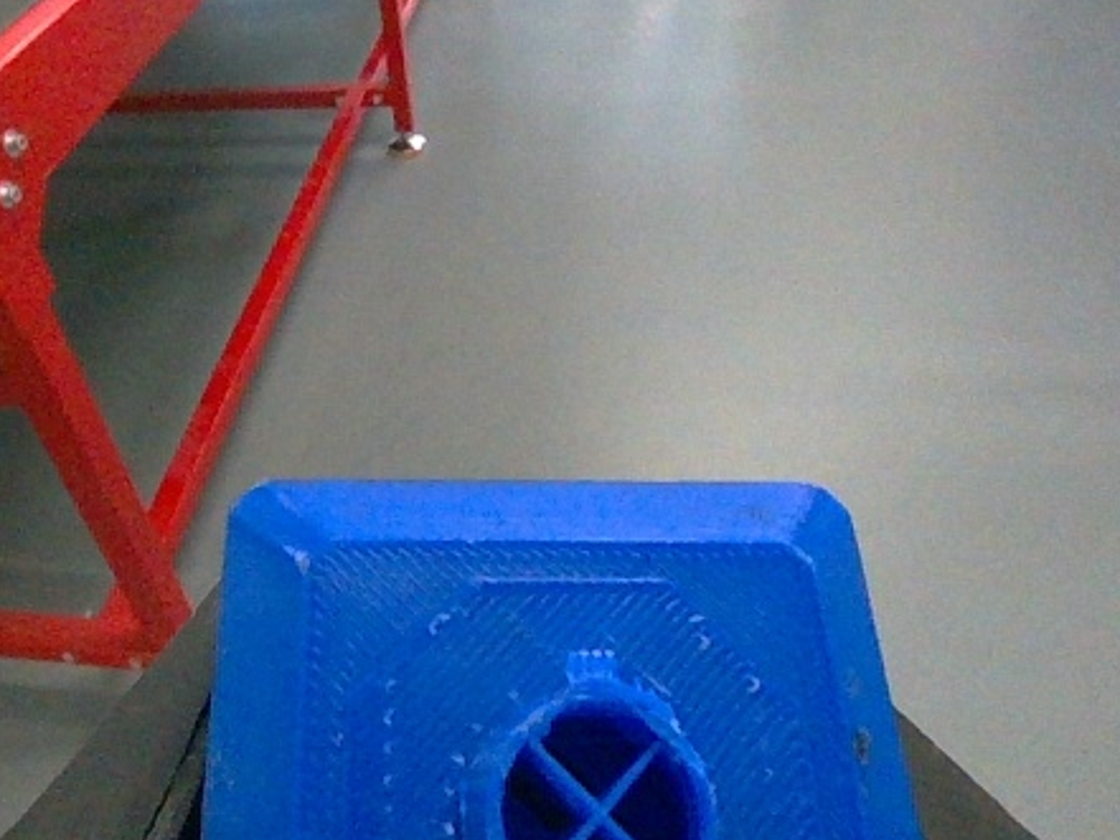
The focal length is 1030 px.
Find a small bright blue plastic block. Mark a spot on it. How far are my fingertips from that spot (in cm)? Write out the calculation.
Where the fingertips would meet: pixel (513, 591), depth ≈ 10.0 cm
Small bright blue plastic block: pixel (565, 714), depth ≈ 6.1 cm
Ahead = object depth - fingertip depth = 6.1 - 10.0 = -3.9 cm
Right of the fingertips ≈ 0.0 cm
Down from the fingertips ≈ -0.1 cm
Straight-line distance = √(ahead² + right² + down²) = √((-3.9)² + 0.0² + (-0.1)²) = 3.9 cm
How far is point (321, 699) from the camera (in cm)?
6.4
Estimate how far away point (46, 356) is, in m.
0.794
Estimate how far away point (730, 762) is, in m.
0.063
